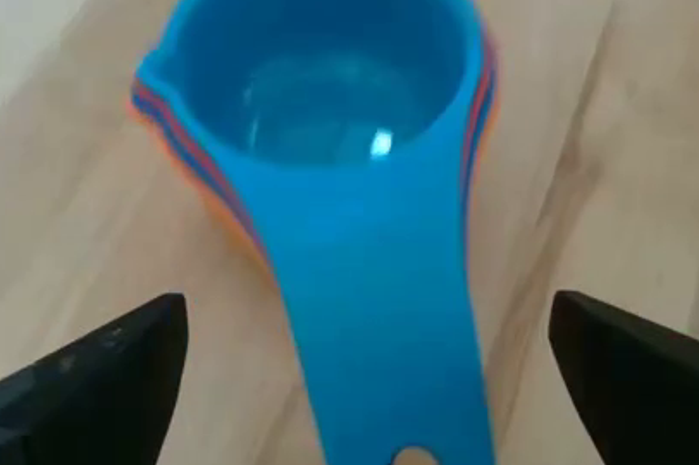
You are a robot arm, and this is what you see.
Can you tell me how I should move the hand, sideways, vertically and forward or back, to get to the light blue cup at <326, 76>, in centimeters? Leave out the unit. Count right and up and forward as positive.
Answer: -0.6, +4.1, +7.1
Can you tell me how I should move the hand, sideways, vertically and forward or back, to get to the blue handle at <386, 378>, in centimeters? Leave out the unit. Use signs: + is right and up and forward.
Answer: +0.4, -0.9, -0.5
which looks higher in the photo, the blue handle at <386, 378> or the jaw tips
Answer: the jaw tips
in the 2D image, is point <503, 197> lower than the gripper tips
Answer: no
